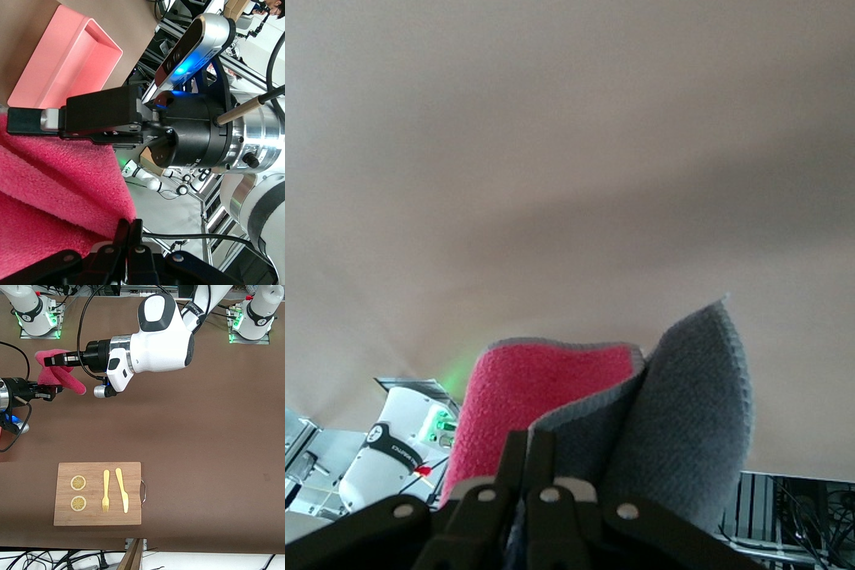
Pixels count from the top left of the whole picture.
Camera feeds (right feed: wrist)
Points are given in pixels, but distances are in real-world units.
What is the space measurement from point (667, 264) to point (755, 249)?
0.098 metres

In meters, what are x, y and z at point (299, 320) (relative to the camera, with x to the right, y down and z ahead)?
(-0.564, 0.075, 0.972)

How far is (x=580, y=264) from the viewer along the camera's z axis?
59.1cm

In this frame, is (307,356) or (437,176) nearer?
(437,176)

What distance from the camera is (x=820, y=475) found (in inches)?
30.06

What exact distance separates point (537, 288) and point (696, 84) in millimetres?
341

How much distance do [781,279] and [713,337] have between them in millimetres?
378

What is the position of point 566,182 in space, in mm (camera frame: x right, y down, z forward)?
(-3, -109, 508)

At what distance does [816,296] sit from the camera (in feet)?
1.679

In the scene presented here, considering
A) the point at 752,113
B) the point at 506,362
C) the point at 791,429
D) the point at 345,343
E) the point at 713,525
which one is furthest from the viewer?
the point at 345,343

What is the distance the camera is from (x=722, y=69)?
380mm

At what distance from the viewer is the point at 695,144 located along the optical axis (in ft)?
1.419

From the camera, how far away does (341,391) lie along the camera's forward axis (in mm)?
1186

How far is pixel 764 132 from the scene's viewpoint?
0.405 m

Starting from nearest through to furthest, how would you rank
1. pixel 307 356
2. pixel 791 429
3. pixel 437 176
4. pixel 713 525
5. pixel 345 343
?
pixel 713 525
pixel 437 176
pixel 791 429
pixel 345 343
pixel 307 356

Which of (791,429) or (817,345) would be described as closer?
(817,345)

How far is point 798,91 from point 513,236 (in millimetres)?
346

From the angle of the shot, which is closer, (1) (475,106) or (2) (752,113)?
(2) (752,113)

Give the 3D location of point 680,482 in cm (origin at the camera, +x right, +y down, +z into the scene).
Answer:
(3.7, 6.6, 15.9)

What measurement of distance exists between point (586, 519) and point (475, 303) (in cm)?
62.8

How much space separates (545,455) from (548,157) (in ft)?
1.302

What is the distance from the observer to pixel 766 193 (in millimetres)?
446

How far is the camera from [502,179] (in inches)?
20.98
